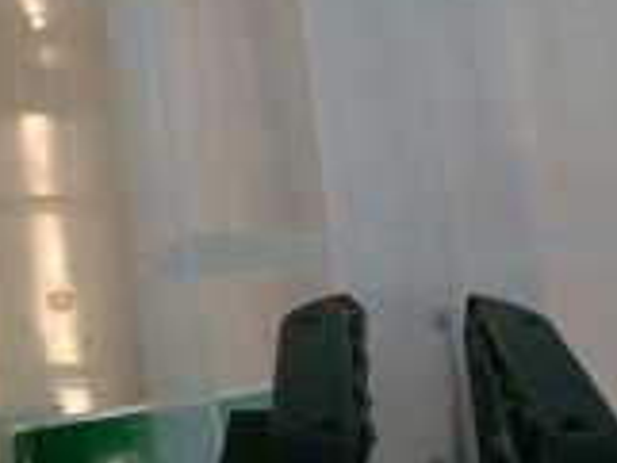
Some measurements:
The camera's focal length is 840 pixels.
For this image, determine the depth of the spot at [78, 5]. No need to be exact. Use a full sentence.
The spot at [78, 5] has a depth from the camera of 28 cm.
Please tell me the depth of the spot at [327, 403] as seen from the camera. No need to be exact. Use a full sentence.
The camera sees the spot at [327, 403] at a depth of 8 cm.
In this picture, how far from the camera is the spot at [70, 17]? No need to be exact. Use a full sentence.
The photo places the spot at [70, 17] at a depth of 28 cm.
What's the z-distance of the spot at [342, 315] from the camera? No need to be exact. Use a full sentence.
The camera sees the spot at [342, 315] at a depth of 10 cm.
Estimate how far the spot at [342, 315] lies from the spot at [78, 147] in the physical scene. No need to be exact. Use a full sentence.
Measured point to point, the spot at [78, 147] and the spot at [342, 315] are 18 cm apart.
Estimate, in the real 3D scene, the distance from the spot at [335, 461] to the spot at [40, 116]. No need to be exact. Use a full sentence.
The estimated distance from the spot at [40, 116] to the spot at [335, 461] is 21 cm.
